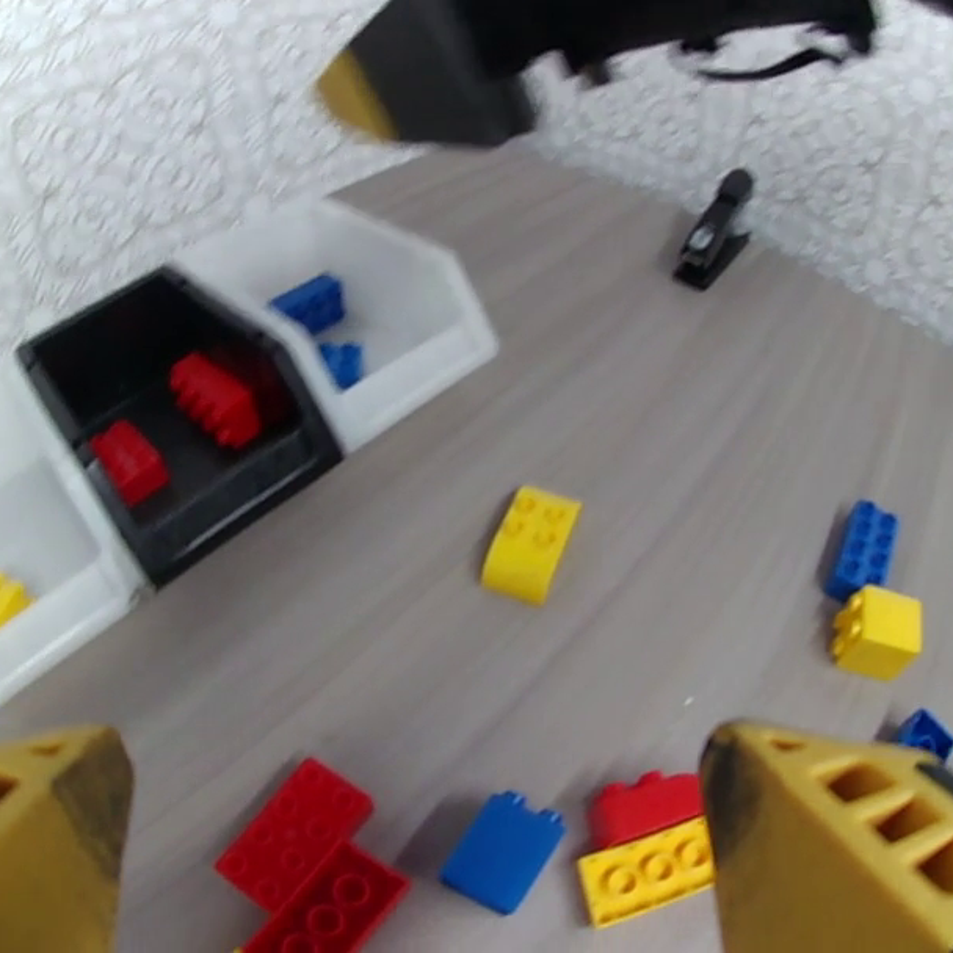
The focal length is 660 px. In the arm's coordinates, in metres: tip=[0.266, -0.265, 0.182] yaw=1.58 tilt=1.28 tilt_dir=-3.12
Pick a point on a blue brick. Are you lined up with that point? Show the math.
Blue brick: at (500, 851)
Going straight down, the gripper lands at: (428, 896)
Error right in the picture ≈ 0.026 m
Error up in the picture ≈ 0.013 m
Picture right, in the arm's axes = (cos(yaw), sin(yaw)) = (cos(1.58), sin(1.58)) = (-0.009, 1.000)
Picture up, in the arm's axes = (-sin(yaw), cos(yaw)) = (-1.000, -0.009)
Move = error right × picture right + error up × picture up = 0.026 × (-0.009, 1.000) + 0.013 × (-1.000, -0.009) = (-0.013, 0.026) m
Goal = tip + move = (0.266, -0.265) + (-0.013, 0.026) = (0.253, -0.239) m
Distance to move = √((-0.013)² + 0.026²) = 0.029 m
Lined up (within 0.02 m)? 0.029 ≥ 0.02, so no
